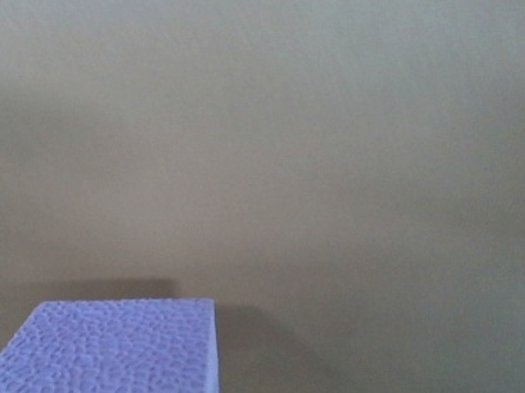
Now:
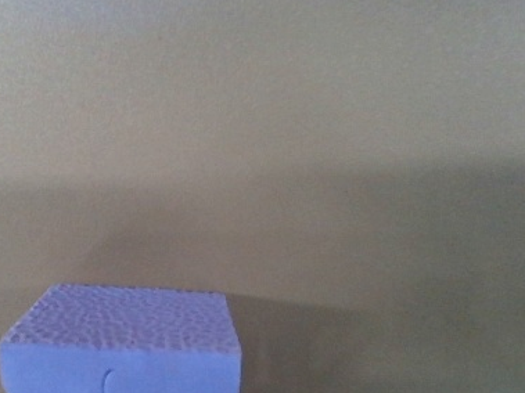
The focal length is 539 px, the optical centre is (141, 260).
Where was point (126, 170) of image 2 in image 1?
hidden
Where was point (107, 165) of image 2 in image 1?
hidden
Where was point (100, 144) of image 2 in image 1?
hidden
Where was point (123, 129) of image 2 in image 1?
hidden
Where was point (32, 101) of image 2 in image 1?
hidden
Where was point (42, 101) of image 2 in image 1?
hidden
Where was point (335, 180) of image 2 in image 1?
out of view
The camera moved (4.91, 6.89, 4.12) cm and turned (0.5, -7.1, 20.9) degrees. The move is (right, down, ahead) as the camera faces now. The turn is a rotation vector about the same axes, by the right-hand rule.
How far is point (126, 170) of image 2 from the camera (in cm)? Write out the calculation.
Same point in image 1: hidden, so can't triangulate
Depth ≈ 16.6 cm
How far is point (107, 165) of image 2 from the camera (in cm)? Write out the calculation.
Same point in image 1: hidden, so can't triangulate
Depth ≈ 16.6 cm
